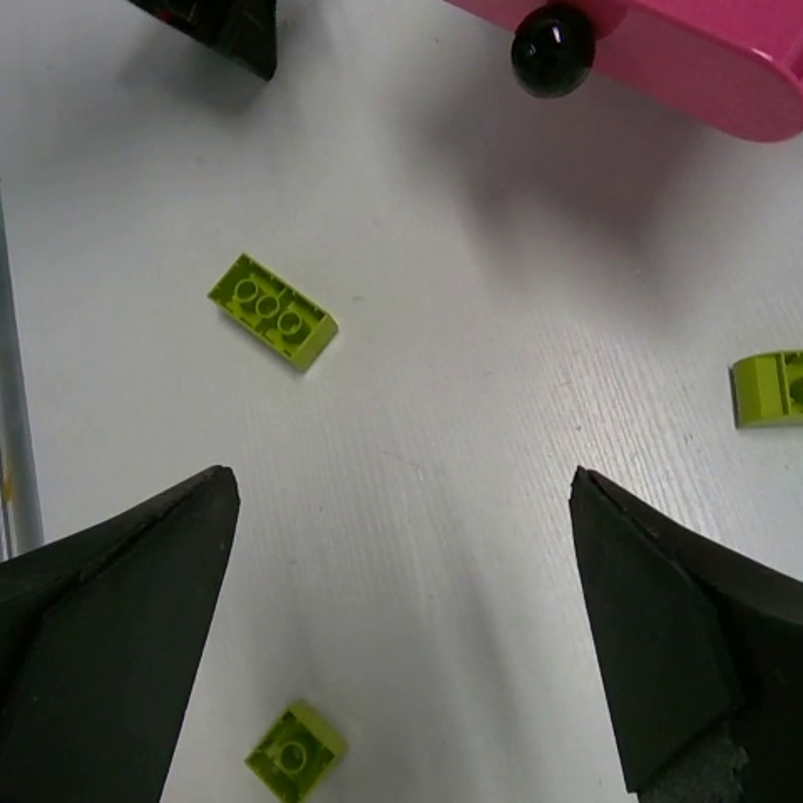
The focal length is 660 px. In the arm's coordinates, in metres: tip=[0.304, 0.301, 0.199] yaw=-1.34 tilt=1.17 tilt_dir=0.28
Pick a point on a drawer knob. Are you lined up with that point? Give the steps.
Drawer knob: at (554, 46)
Spot straight below the gripper: (462, 547)
Gap right in the image: about 0.045 m
Gap up in the image: about 0.163 m
Image right, in the arm's axes = (cos(yaw), sin(yaw)) = (cos(-1.34), sin(-1.34)) = (0.229, -0.973)
Image up, in the arm's axes = (-sin(yaw), cos(yaw)) = (0.973, 0.229)
Move = gap right * image right + gap up * image up = 0.045 * (0.229, -0.973) + 0.163 * (0.973, 0.229) = (0.169, -0.006) m
Target = tip + move = (0.304, 0.301) + (0.169, -0.006) = (0.473, 0.295) m
Distance to move = sqrt(0.169^2 + (-0.006)^2) = 0.169 m
Lined up (within 0.02 m)? 0.169 >= 0.02, so no
